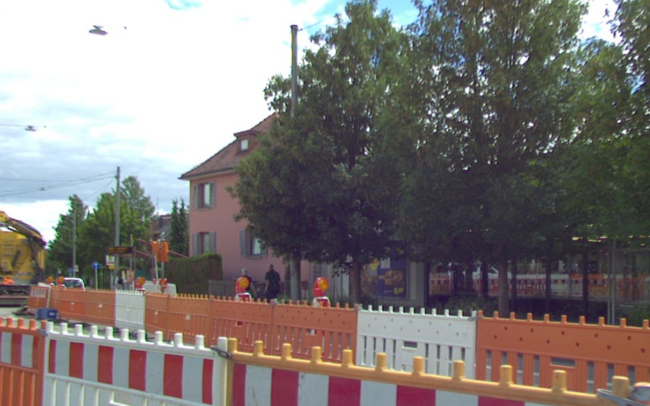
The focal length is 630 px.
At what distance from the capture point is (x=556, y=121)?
14099 mm

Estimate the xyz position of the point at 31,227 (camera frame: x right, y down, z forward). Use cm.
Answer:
(-1434, 123, 3200)

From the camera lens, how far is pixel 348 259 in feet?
76.9

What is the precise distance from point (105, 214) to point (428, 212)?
6431 cm

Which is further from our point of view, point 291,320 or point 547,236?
point 547,236

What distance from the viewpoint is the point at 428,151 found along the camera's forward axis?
16.4 m

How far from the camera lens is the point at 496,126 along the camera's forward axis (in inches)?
701

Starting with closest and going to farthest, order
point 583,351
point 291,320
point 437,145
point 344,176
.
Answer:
point 583,351 → point 291,320 → point 437,145 → point 344,176

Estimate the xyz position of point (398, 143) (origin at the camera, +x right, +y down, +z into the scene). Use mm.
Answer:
(1944, -1495, 16626)

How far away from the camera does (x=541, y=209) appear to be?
1423 cm

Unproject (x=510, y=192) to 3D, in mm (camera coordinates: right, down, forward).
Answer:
(4378, -246, 14752)

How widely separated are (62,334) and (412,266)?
575 inches

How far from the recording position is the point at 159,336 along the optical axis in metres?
15.3

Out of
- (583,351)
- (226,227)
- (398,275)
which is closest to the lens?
(583,351)

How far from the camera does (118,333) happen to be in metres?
16.0

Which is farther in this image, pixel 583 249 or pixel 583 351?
pixel 583 249

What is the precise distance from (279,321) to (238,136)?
27.9 meters

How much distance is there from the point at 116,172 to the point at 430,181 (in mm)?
53275

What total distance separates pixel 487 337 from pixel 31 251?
98.1 ft

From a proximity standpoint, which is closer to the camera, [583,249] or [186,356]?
[186,356]

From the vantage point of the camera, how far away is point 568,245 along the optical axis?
56.7 feet

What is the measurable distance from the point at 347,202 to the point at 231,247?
686 inches

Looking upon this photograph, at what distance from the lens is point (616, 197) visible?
13.3 metres
